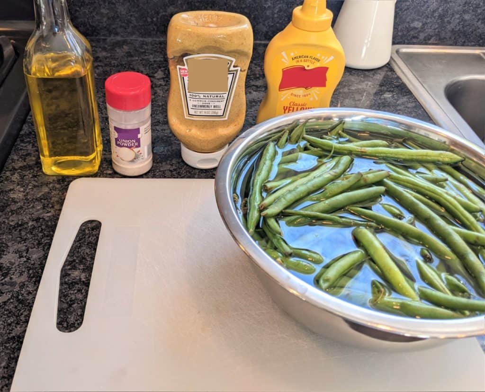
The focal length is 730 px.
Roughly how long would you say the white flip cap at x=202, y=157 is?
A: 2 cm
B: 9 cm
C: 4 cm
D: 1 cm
C: 4 cm
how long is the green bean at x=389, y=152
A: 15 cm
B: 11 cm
A: 15 cm
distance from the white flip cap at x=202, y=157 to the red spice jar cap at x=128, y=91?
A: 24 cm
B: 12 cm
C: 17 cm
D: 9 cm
B: 12 cm
